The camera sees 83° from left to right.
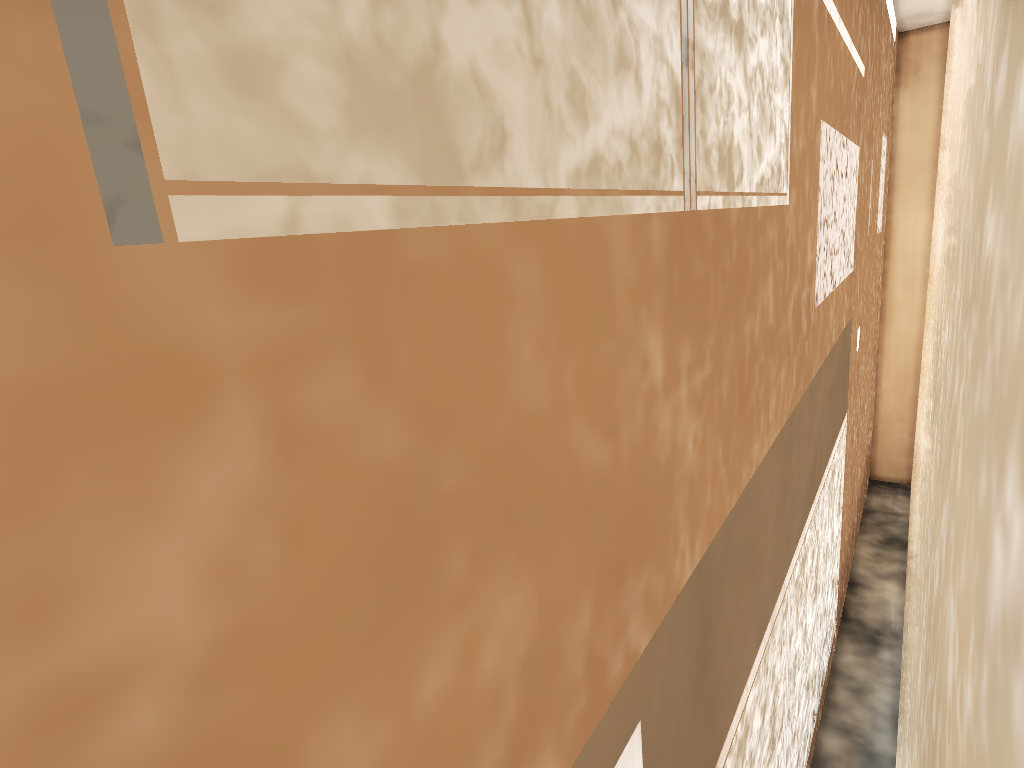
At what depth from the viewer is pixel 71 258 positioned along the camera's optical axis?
0.14 metres

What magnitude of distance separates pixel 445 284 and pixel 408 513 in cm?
9.7

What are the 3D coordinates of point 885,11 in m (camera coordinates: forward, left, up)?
(2.075, -1.340, 1.336)

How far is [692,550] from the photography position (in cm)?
56.7

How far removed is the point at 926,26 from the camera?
8.923 ft

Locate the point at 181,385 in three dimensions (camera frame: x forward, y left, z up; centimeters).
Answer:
(16.0, 9.1, 0.0)

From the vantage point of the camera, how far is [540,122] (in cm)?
29.7

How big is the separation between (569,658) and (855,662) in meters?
2.19

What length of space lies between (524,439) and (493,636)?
0.10 meters

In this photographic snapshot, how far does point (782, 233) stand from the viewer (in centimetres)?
82.5

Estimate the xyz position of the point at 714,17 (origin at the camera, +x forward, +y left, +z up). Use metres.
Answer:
(0.514, -0.180, 0.326)

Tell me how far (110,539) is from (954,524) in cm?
54.3

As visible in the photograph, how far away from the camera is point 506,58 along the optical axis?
0.27 metres

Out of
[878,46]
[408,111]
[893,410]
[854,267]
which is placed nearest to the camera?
[408,111]

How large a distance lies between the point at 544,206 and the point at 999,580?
0.26m

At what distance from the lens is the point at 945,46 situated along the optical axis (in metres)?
2.70

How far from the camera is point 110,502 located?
0.15 meters

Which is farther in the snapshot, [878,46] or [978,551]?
[878,46]

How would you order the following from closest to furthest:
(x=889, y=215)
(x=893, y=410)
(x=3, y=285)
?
(x=3, y=285)
(x=889, y=215)
(x=893, y=410)

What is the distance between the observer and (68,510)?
0.14 meters

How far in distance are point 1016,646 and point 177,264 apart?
28.8 cm

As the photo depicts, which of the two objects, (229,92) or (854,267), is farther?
(854,267)

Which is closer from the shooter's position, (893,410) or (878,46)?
(878,46)
